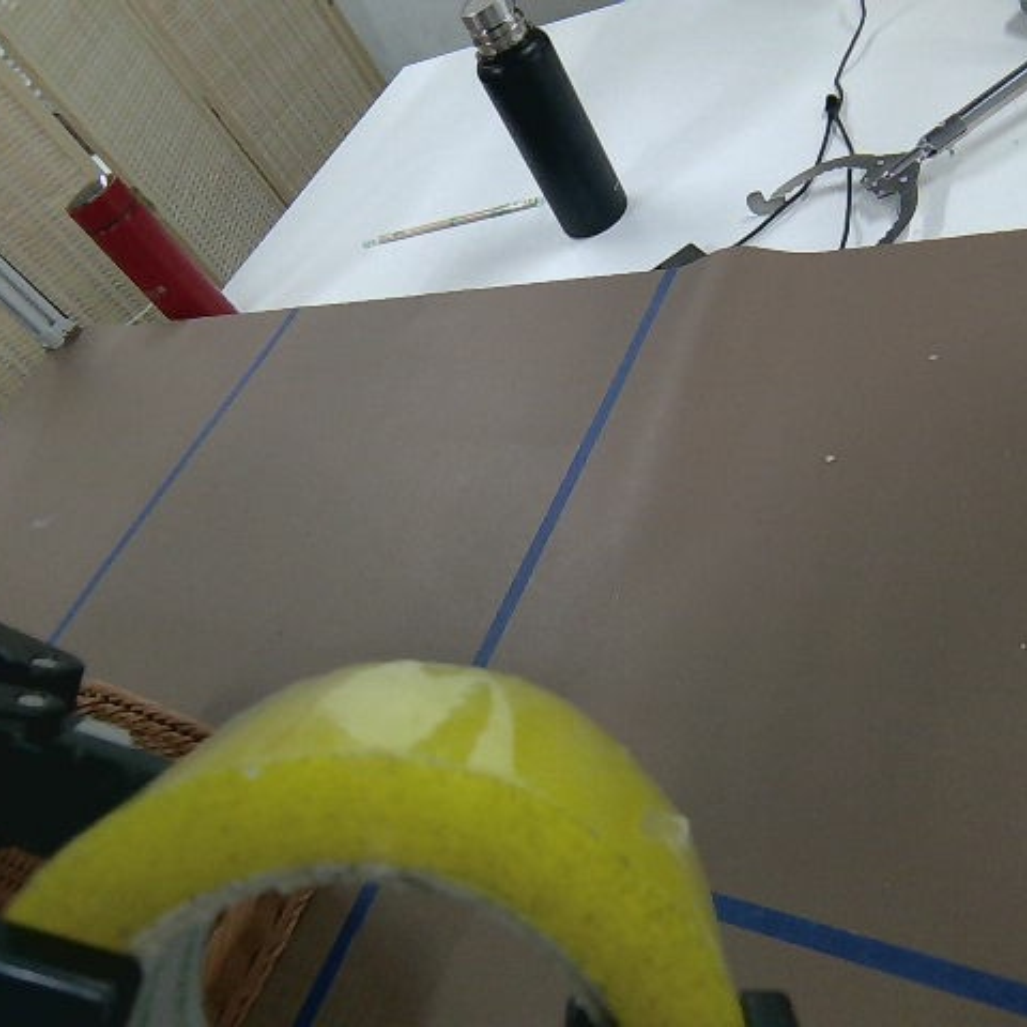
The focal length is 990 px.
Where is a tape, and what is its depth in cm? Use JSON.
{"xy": [465, 779], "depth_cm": 12.1}
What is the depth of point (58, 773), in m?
0.17
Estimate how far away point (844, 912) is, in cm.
37.4
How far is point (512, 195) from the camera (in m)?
1.10
